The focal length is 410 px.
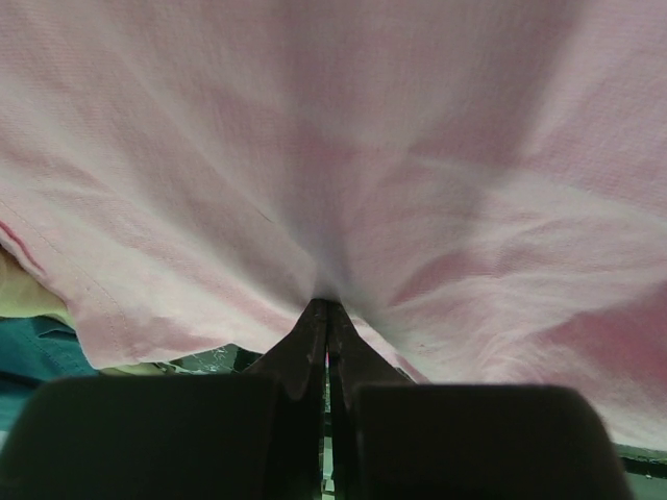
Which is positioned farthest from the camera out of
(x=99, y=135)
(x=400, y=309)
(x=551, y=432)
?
(x=400, y=309)

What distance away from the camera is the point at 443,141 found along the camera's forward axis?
0.074 metres

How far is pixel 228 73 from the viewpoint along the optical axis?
0.072 m

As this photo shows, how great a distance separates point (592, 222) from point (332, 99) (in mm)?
59

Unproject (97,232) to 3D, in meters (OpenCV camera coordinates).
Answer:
(-0.074, -0.007, 0.126)

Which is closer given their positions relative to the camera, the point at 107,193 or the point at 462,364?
the point at 107,193

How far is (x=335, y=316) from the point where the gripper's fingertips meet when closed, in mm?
29

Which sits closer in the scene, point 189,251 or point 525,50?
point 525,50

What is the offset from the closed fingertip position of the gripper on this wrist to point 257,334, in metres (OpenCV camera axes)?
(-0.030, 0.014, 0.018)

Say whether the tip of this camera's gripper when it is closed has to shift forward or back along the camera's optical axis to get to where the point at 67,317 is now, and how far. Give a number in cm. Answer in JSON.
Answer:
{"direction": "forward", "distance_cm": 3.2}

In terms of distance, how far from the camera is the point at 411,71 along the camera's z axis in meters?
0.065

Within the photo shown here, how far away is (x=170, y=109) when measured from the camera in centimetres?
8.2

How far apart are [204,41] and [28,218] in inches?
3.93

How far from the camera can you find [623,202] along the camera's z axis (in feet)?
0.253

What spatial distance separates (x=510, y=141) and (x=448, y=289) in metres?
0.049

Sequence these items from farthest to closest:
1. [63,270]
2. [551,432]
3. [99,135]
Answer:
[63,270] → [99,135] → [551,432]

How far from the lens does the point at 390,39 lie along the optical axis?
61 millimetres

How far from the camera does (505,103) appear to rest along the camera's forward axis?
6.6cm

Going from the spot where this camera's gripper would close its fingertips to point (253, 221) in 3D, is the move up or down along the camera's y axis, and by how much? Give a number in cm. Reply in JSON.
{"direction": "up", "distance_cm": 2.8}

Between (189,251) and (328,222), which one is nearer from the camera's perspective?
(328,222)

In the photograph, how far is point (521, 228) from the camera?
0.089 metres

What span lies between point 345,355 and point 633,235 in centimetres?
6.6

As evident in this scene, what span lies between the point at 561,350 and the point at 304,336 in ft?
0.245

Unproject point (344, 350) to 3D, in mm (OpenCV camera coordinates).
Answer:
(2, 23, 95)

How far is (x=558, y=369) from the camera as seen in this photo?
120mm

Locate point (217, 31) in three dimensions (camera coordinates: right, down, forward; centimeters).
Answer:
(-1.9, -3.6, 6.6)

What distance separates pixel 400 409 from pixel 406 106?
54 mm
